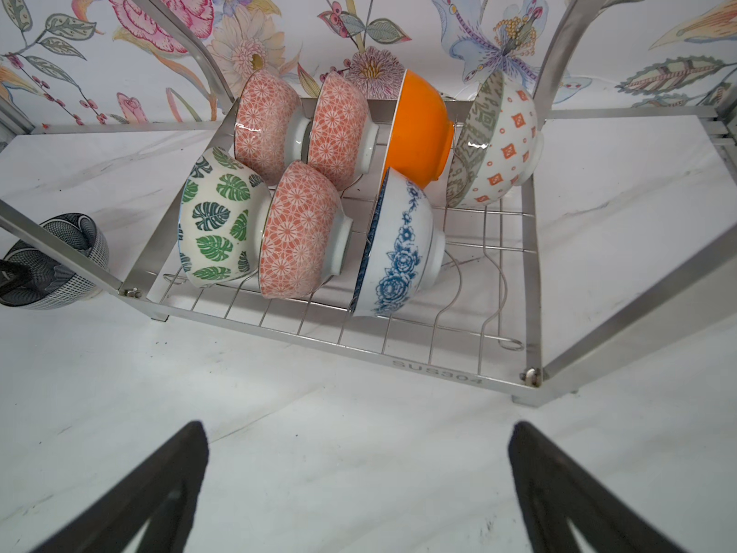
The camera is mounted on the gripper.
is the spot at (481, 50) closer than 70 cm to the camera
yes

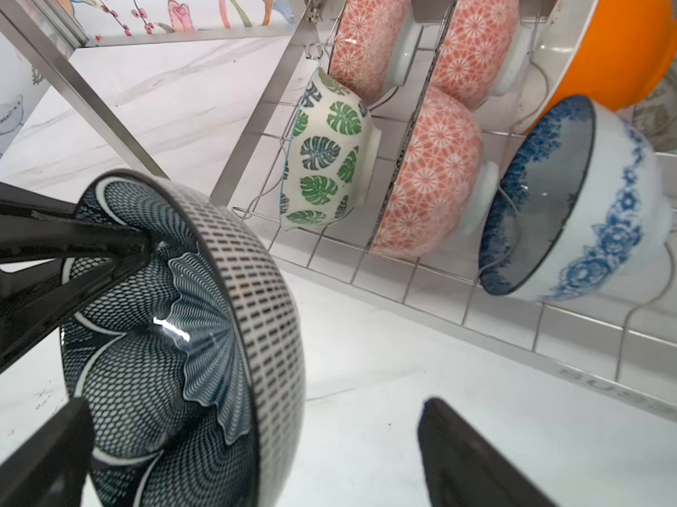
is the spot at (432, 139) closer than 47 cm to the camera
yes

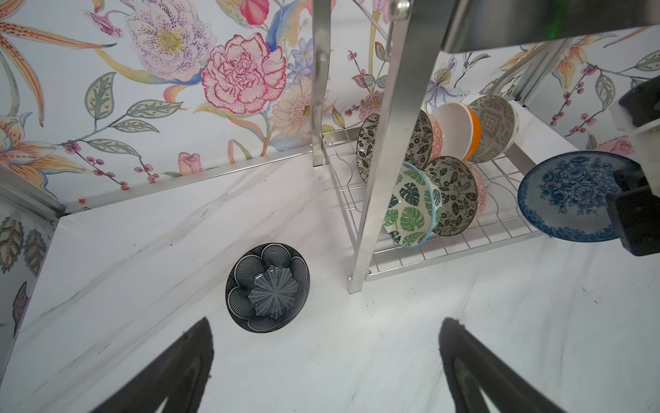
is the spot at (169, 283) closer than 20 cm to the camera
no

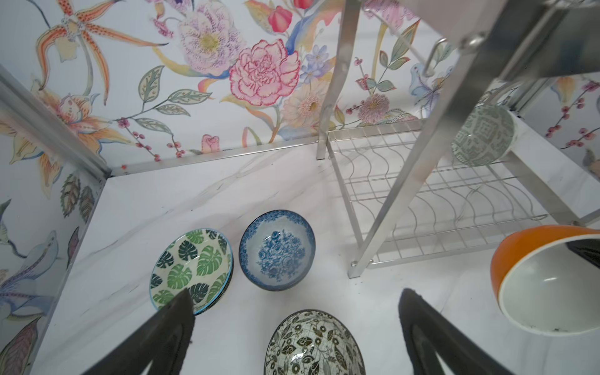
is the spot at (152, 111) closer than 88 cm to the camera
yes

